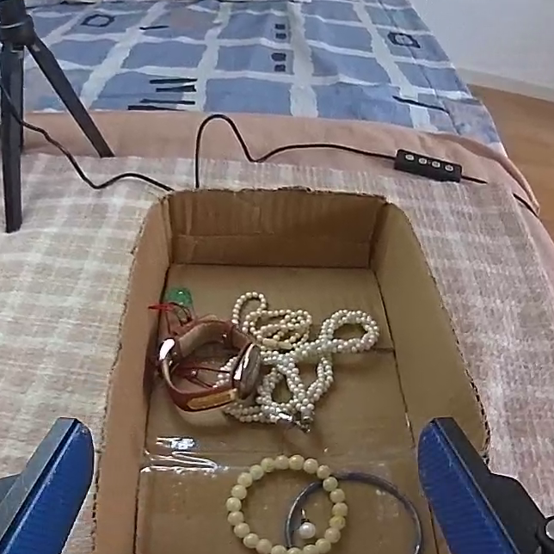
**Question:** What width must the gripper clear to close on the brown watch at [240, 372]?
[A] 6 centimeters
[B] 10 centimeters
**Answer:** [A]

**Question:** Is it the brown watch at [240, 372] or the cardboard box at [321, 251] that's farther from the camera?
[A] the cardboard box
[B] the brown watch
**Answer:** [A]

**Question:** Report the point-to-point distance between the brown watch at [240, 372] and the cardboard box at [321, 251].
[A] 27 centimeters
[B] 13 centimeters
**Answer:** [B]

